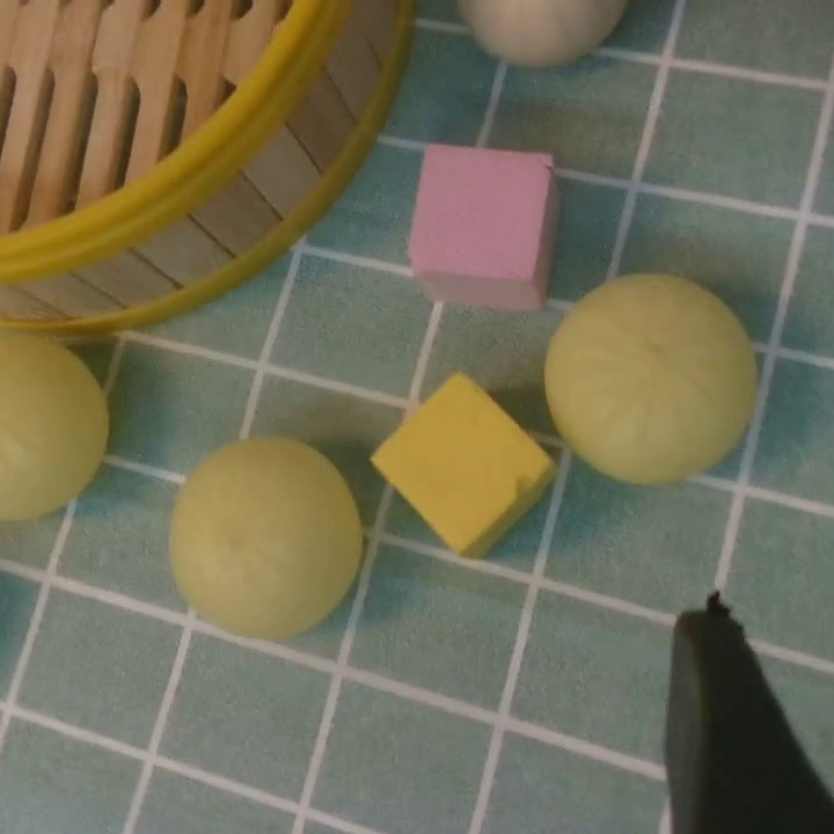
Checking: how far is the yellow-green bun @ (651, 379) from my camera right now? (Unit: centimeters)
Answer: It's 26 centimeters away.
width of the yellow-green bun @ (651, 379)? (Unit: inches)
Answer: Best guess: 2 inches.
